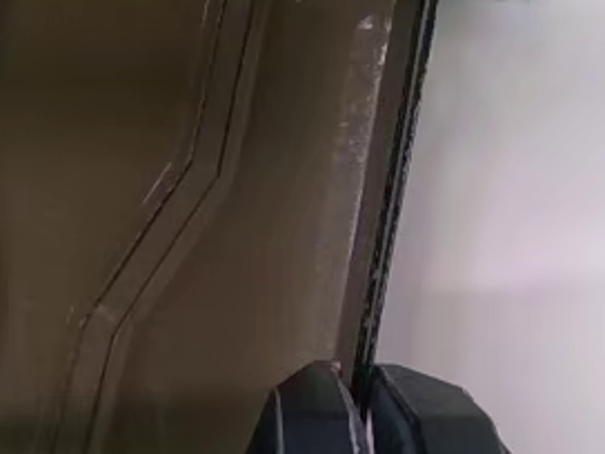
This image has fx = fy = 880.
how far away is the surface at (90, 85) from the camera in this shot Close to 11 centimeters.
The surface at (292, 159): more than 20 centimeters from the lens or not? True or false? False
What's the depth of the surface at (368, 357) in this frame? Around 11 centimeters.
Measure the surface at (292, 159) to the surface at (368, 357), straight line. It comes to 3 centimeters.
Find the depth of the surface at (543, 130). Looks like 14 centimeters.
